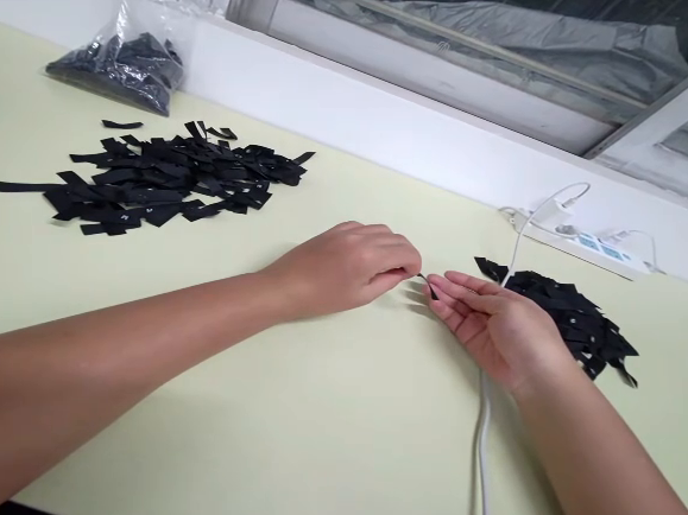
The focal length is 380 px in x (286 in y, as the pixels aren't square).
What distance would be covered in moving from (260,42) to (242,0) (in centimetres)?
13.1

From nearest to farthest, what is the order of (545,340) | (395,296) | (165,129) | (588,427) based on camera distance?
1. (588,427)
2. (545,340)
3. (395,296)
4. (165,129)

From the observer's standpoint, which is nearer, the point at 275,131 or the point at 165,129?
the point at 165,129

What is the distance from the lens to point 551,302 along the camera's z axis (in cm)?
46.8

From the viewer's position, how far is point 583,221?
2.264 feet

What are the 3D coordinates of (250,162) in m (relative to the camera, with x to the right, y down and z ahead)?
(-0.120, -0.163, 0.463)

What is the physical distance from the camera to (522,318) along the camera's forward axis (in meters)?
0.327

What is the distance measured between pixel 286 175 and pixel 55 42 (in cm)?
46.1

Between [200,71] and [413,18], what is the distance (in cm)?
45.4

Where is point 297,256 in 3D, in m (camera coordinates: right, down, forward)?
(-0.037, -0.003, 0.295)

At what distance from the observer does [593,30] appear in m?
0.659

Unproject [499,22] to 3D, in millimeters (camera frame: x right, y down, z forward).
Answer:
(304, -606, 674)

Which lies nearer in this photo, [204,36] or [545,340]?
[545,340]

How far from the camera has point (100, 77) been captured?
0.439 meters

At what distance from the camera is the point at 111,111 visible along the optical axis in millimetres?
457

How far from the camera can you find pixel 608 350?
0.478 metres

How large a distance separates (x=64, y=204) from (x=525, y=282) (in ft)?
1.661

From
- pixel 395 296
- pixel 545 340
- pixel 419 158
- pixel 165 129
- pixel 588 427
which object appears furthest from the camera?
pixel 419 158

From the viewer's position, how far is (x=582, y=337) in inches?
18.09

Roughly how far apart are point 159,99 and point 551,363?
59.6 centimetres

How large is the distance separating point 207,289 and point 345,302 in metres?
0.103

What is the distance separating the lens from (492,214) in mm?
678
